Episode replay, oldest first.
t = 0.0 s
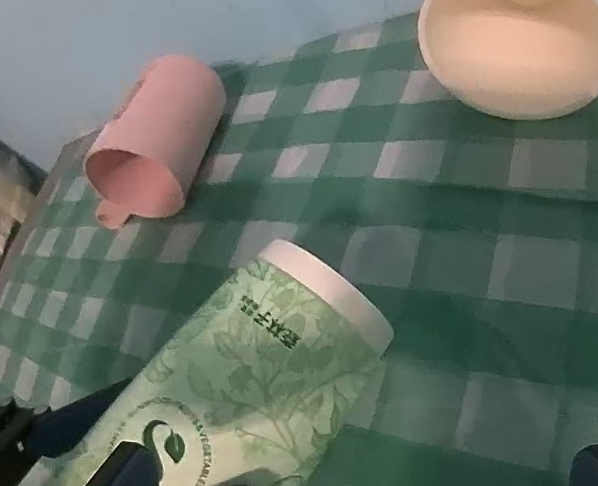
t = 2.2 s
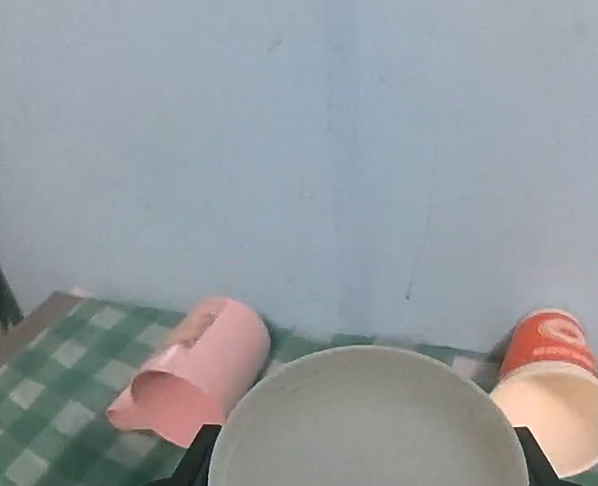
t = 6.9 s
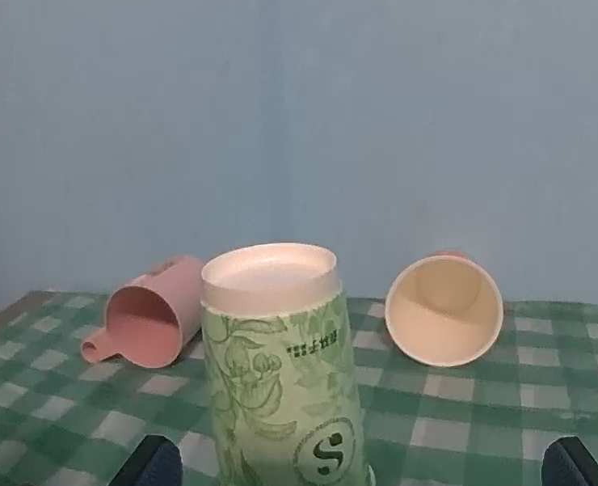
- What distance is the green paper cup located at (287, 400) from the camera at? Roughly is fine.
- 194 millimeters
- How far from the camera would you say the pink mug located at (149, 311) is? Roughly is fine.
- 448 millimeters
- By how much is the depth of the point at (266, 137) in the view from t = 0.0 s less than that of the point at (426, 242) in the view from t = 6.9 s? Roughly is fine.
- 139 millimeters
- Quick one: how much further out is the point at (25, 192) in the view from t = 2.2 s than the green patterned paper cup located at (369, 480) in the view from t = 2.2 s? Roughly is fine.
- 430 millimeters
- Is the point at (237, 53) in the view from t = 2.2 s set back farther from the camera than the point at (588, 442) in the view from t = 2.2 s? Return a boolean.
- True
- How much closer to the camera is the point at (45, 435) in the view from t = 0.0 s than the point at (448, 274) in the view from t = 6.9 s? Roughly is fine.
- 208 millimeters
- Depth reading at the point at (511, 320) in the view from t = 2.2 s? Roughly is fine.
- 360 millimeters
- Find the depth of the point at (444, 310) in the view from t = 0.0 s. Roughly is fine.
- 191 millimeters
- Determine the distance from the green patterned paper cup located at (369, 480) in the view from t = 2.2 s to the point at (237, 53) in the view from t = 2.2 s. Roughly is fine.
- 328 millimeters
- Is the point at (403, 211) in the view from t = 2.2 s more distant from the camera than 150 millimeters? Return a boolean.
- True
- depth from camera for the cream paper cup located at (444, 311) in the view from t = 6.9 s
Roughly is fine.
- 418 millimeters
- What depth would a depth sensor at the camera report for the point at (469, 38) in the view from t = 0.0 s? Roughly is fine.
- 226 millimeters
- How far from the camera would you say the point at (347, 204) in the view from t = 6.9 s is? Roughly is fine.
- 471 millimeters
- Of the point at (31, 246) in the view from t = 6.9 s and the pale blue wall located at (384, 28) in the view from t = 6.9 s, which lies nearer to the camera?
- The pale blue wall located at (384, 28) in the view from t = 6.9 s
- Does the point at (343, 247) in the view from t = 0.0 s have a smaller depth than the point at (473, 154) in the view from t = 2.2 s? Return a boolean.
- True
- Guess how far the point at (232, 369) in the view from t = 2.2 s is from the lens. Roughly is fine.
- 323 millimeters
